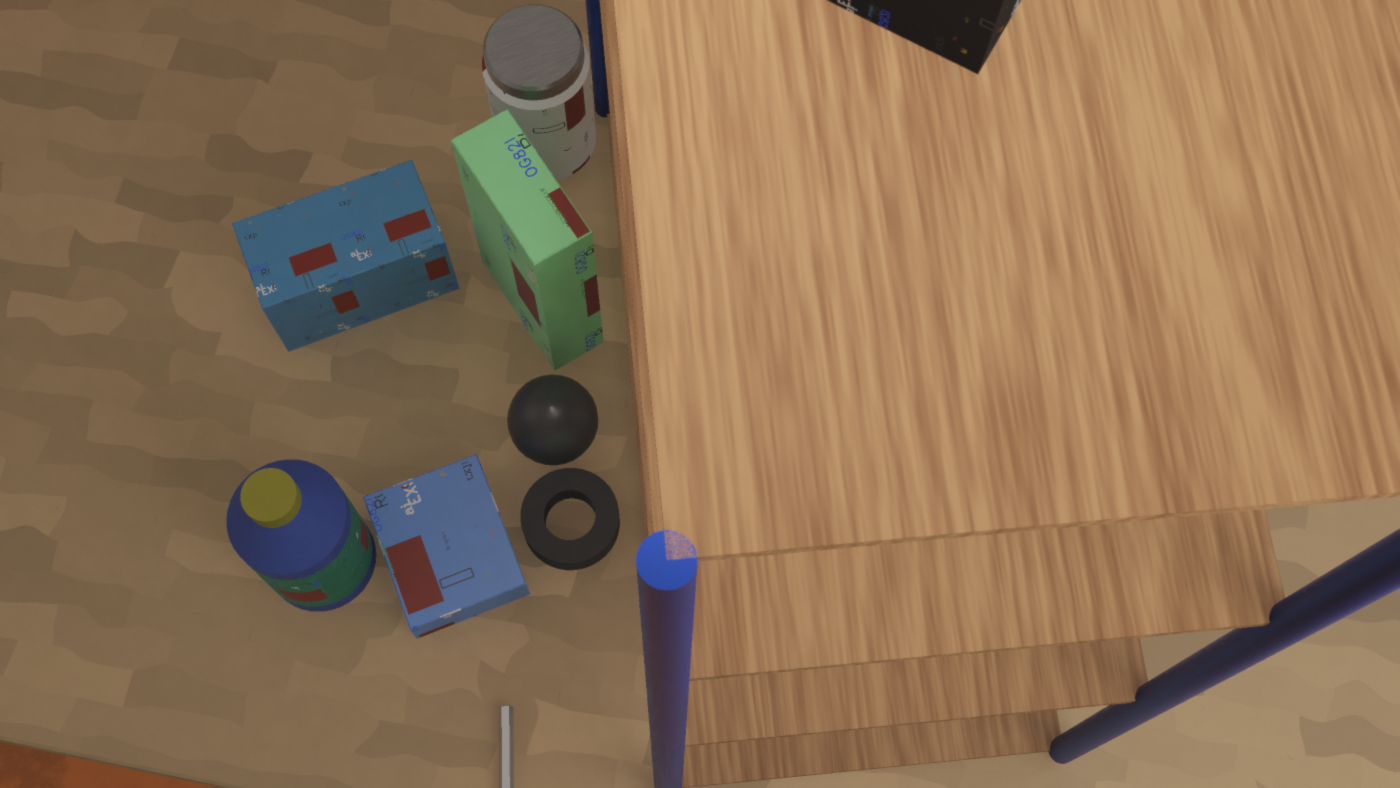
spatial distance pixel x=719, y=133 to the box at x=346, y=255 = 56.6 cm
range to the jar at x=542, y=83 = 97.4 cm
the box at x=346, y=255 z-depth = 98.5 cm
